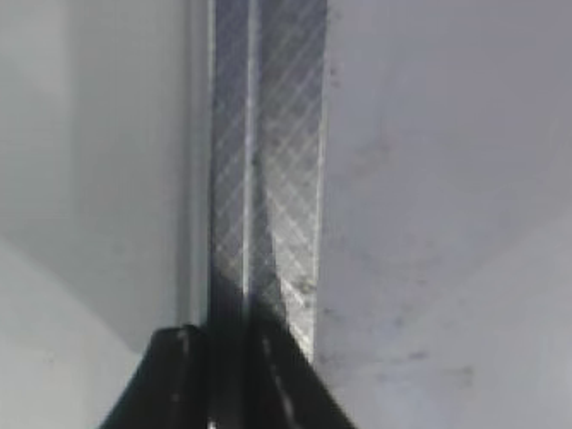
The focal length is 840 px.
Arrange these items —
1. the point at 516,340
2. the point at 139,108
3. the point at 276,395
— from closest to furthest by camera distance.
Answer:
the point at 276,395, the point at 139,108, the point at 516,340

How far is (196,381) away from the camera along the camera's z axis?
0.104m

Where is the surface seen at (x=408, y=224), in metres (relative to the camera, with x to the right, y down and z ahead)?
(0.018, 0.001, 0.128)

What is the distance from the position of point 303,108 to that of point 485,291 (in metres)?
0.043

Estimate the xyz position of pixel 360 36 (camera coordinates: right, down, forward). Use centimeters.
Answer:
(1.0, -2.4, 11.6)

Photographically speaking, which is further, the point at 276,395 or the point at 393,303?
the point at 393,303

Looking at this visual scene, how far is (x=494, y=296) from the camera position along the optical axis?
0.450ft

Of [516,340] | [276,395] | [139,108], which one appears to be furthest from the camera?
[516,340]

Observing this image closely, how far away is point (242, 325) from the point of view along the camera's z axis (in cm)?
12.5

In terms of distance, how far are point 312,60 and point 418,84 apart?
0.053ft

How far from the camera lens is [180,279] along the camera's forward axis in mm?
129

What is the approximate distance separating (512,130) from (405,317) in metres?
0.033

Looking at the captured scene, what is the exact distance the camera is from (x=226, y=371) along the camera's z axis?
124 millimetres

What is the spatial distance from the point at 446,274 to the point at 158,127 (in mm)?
50

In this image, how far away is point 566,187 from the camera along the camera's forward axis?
0.437 feet

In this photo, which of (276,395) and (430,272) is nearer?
(276,395)

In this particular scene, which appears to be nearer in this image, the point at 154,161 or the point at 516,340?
the point at 154,161

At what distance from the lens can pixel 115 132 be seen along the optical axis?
11.8 centimetres

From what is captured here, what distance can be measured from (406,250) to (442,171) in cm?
1.3

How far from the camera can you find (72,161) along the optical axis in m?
0.118

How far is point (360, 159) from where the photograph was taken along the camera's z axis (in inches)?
4.83

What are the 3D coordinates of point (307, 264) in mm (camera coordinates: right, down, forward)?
(3, 7, 126)
